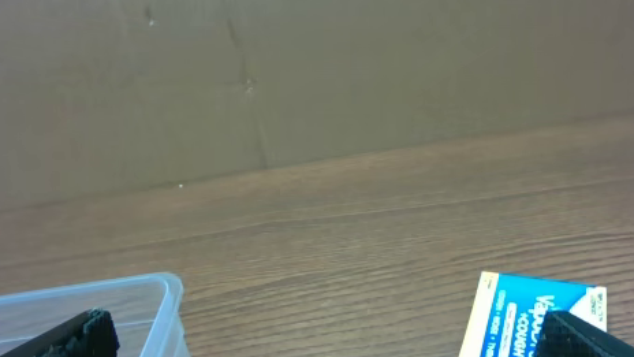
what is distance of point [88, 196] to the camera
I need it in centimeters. approximately 68.3 centimeters
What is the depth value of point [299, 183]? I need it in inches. approximately 23.4 inches
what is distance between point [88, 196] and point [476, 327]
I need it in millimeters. approximately 607 millimeters
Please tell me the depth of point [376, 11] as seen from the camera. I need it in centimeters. approximately 56.7 centimeters
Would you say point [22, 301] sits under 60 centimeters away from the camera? yes
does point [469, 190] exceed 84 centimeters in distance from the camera no
